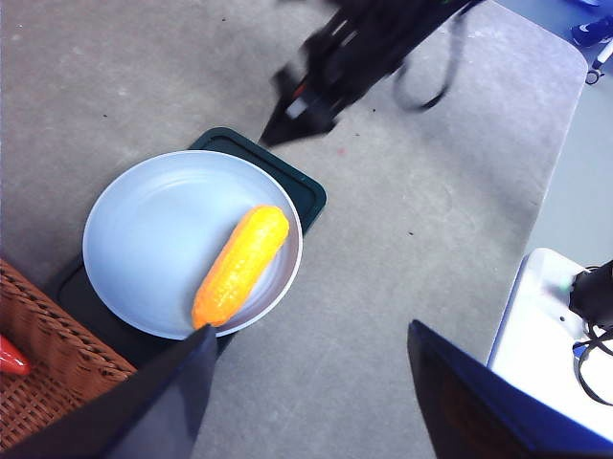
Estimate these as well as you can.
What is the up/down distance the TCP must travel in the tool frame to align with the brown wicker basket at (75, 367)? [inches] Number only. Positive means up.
-5.8

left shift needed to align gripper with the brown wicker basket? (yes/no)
yes

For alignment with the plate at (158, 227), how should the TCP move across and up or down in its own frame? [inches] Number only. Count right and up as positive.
-6.3, -3.3

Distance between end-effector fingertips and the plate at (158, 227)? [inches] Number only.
14.3

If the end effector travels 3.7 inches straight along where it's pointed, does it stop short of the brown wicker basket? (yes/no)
yes

